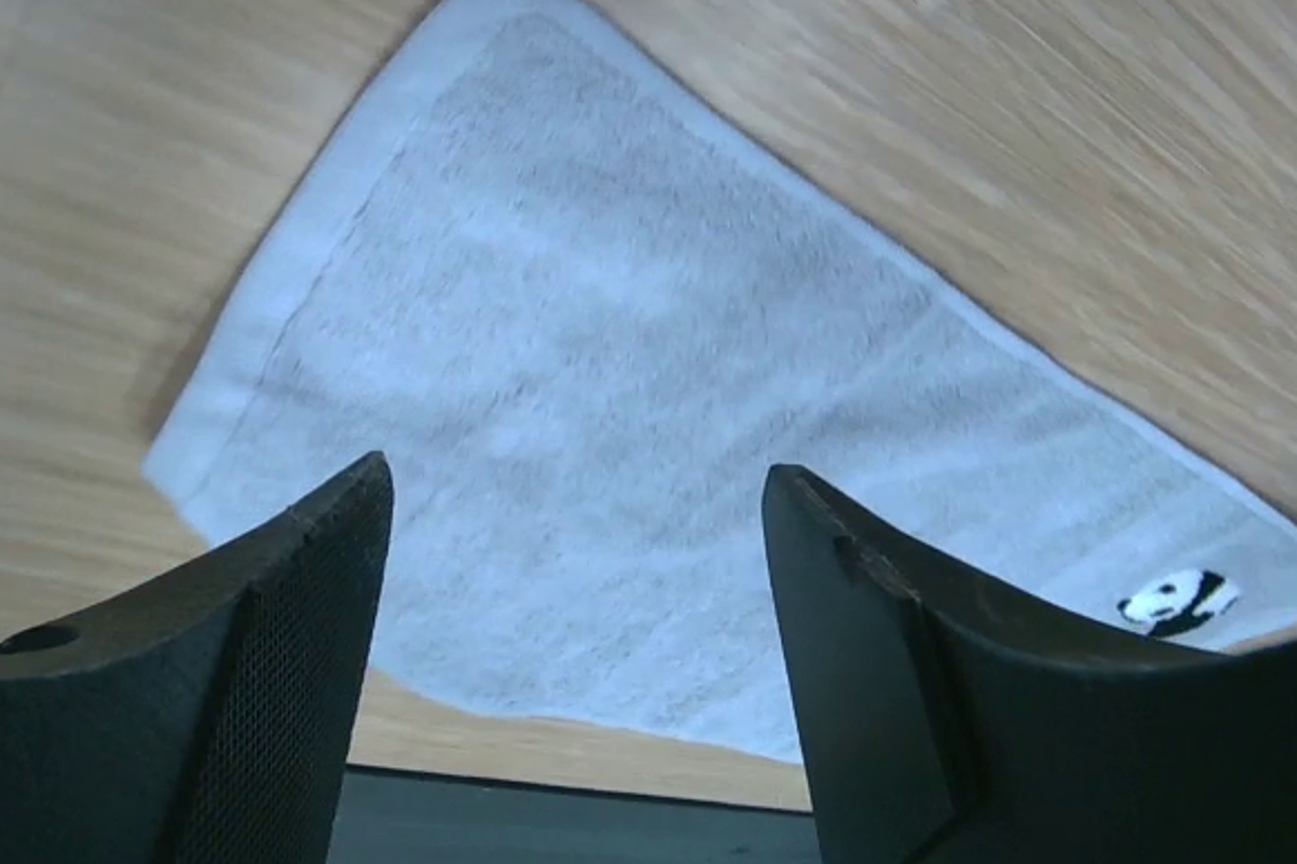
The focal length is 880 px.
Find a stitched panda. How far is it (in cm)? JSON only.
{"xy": [1179, 601], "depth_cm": 41.6}
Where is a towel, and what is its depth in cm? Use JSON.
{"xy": [541, 282], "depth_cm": 23.1}
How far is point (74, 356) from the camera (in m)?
0.223
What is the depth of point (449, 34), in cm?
18.4
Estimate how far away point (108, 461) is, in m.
0.249
